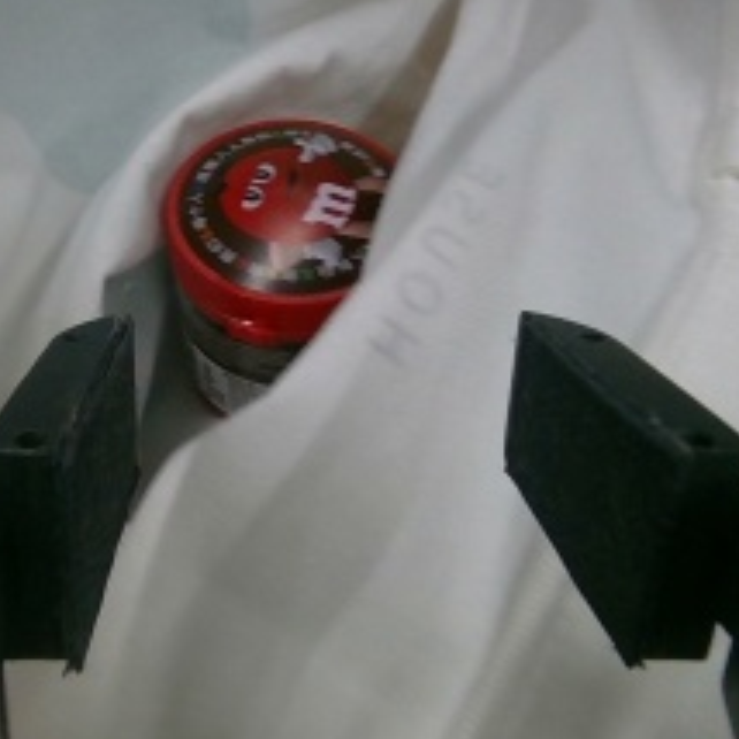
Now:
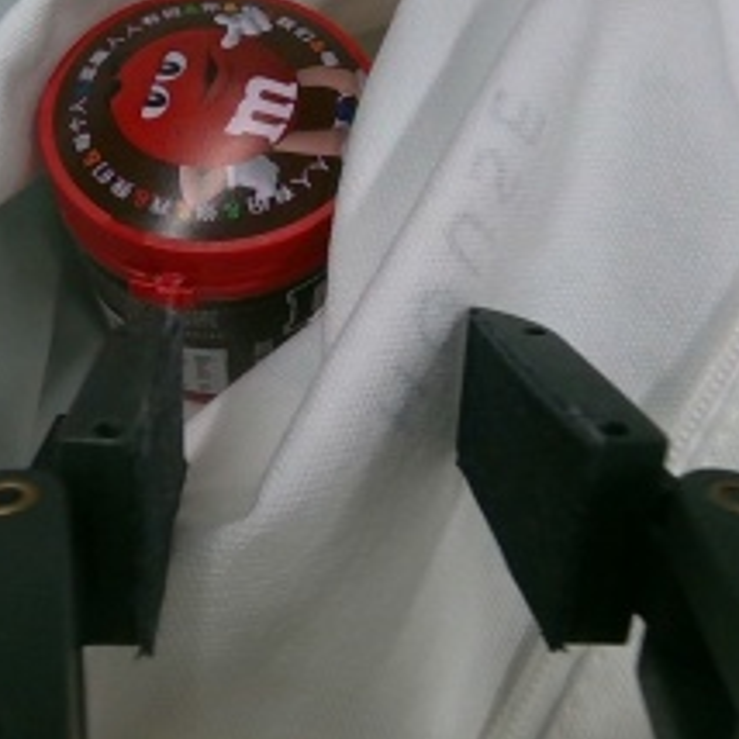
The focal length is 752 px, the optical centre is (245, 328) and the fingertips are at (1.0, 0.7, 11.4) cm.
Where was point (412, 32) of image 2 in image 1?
[419, 137]
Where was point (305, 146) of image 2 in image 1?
[360, 232]
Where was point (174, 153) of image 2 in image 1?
[266, 233]
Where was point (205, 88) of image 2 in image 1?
[288, 189]
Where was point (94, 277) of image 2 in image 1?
[192, 327]
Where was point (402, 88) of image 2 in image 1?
[410, 167]
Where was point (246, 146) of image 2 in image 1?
[318, 231]
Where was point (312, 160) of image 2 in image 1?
[365, 242]
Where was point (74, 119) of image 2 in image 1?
[192, 206]
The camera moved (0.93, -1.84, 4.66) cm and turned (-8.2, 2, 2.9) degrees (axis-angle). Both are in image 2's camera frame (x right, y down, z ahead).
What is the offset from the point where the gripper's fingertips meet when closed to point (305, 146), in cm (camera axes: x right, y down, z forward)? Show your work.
In image 1: (360, 232)
Lens distortion: small
Without the rotation = (360, 232) rotated by (8.2, -2, -2.9) degrees = (328, 115)
Parallax in y = 115 − 146 = -31 px
Pixels from centre = 115 − 328 = -213 px
Depth = (focal length × move down − pixels from centre × move ahead) ÷ parallax = (752 × (-1.84) − (-213) × 4.66) ÷ (-31) = (-1383.68 − (-992.58)) ÷ (-31) = -391.1 ÷ (-31) = 12.6 cm
Right of the camera = (x − centre x) × depth ÷ focal length = (305 − 245) × 12.6 ÷ 752 = 1.0 cm
Down from the camera = (y − centre y) × depth ÷ focal length = (146 − 328) × 12.6 ÷ 752 = -3.0 cm
Offset = (right, down, depth) − fingertips = (1.0, -3.0, 12.6) − (1.0, 0.7, 11.4) = (0.0, -3.7, 1.2) cm
Would closing now pinch that exact spot? no
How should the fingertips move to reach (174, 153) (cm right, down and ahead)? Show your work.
In image 1: (266, 233)
Lens distortion: small
Without the rotation = (266, 233) rotated by (8.2, -2, -2.9) degrees = (232, 121)
Parallax in x = 232 − 174 = 58 px
Pixels from centre = 232 − 245 = -13 px
Depth = (focal length × move right − pixels from centre × move ahead) ÷ parallax = (752 × 0.93 − (-13) × 4.66) ÷ 58 = (699.36 − (-60.58)) ÷ 58 = 759.94 ÷ 58 = 13.1 cm
Right of the camera = (x − centre x) × depth ÷ focal length = (174 − 245) × 13.1 ÷ 752 = -1.2 cm
Down from the camera = (y − centre y) × depth ÷ focal length = (153 − 328) × 13.1 ÷ 752 = -3.0 cm
Offset = (right, down, depth) − fingertips = (-1.2, -3.0, 13.1) − (1.0, 0.7, 11.4) = (-2.2, -3.7, 1.7) cm
Would closing now pinch that exact spot? no
